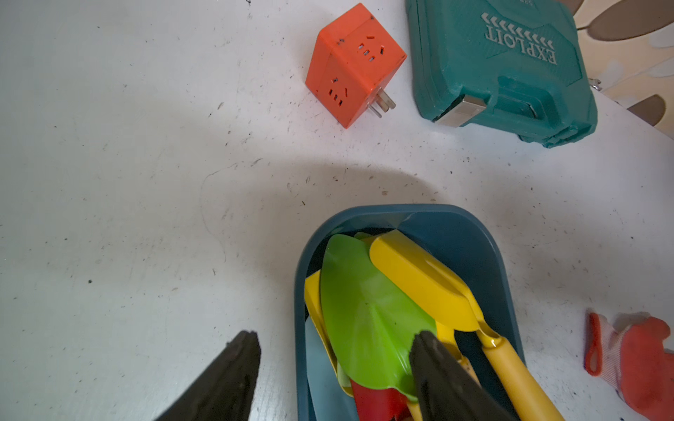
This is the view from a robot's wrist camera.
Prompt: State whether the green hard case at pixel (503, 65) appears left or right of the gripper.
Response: right

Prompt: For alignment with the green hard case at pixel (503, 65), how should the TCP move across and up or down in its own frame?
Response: 186 mm to the right and 105 mm up

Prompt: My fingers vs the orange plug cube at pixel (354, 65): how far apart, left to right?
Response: 14 mm to the right

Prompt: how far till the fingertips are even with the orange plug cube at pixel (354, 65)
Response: 152 mm

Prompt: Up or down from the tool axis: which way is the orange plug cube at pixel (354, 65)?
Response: up

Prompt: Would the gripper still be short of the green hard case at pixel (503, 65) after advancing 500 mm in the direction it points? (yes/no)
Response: no

